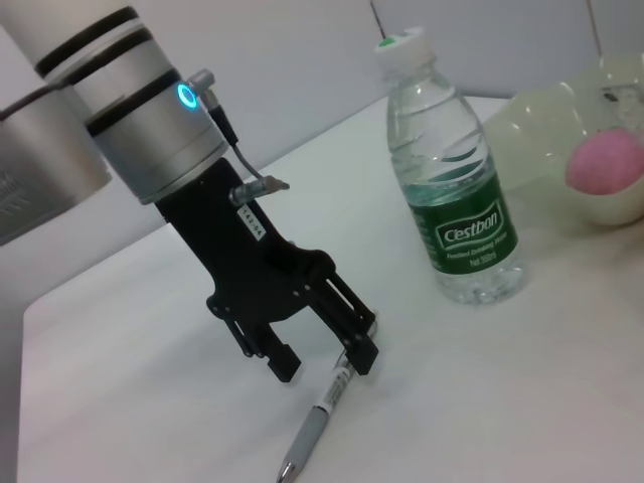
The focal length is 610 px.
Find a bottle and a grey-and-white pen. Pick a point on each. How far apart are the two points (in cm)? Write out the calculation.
Bottle: at (458, 211), depth ≈ 36.4 cm
Grey-and-white pen: at (316, 424), depth ≈ 35.9 cm
Offset across the image ≈ 15.1 cm
Depth offset = 36.4 - 35.9 = 0.5 cm
Total distance = √(offset across the image² + depth offset²) = √(15.1² + 0.5²) = 15.1 cm
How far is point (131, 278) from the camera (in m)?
0.711
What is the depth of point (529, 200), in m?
0.445
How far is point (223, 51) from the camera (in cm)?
79.6
